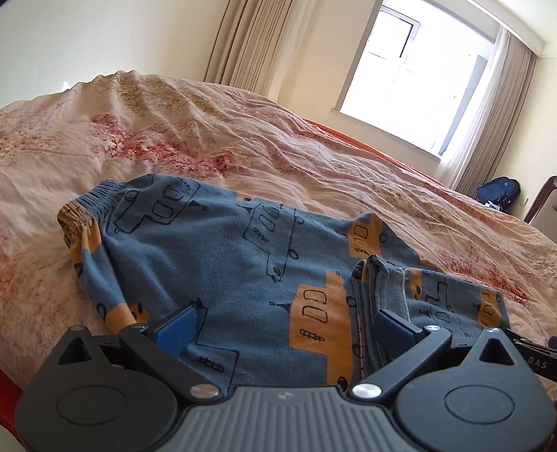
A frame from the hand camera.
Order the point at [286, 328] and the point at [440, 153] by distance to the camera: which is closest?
the point at [286, 328]
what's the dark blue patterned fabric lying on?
the bed, on its pinkish floral cover
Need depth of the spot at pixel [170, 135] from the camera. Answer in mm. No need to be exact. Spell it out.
three hundred sixty-two millimetres
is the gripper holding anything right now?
I can't tell for sure; the black fingers are right up against the dark blue fabric, but no clear grip is visible.
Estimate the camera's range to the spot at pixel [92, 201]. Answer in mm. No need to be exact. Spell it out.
one hundred sixty-five millimetres
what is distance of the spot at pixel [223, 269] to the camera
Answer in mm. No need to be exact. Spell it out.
one hundred seventy-one millimetres
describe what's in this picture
Black gripper fingers are in front of a rumpled dark blue cloth with orange and outlined rectangles, spread over a bed with a pinkish floral cover, with a bright window and curtains behind.
